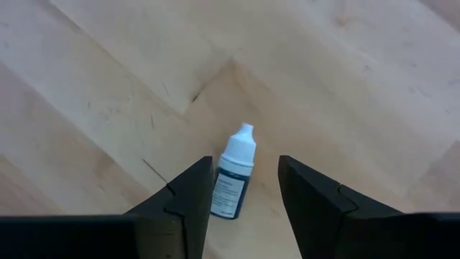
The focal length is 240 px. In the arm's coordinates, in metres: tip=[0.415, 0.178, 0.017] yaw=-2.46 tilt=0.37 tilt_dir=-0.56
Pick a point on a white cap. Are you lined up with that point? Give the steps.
White cap: at (240, 148)
Where the gripper would land: (252, 165)
Gap right in the picture ≈ -0.007 m
Gap up in the picture ≈ 0.009 m
Picture right, in the arm's axes = (cos(yaw), sin(yaw)) = (cos(-2.46), sin(-2.46)) = (-0.777, -0.630)
Picture up, in the arm's axes = (-sin(yaw), cos(yaw)) = (0.630, -0.777)
Move = gap right × picture right + gap up × picture up = -0.007 × (-0.777, -0.630) + 0.009 × (0.630, -0.777) = (0.011, -0.003) m
Target = tip + move = (0.415, 0.178) + (0.011, -0.003) = (0.426, 0.175) m
Length of the move = √(0.011² + (-0.003)²) = 0.011 m
Lined up (within 0.02 m)? 0.011 < 0.02, so yes
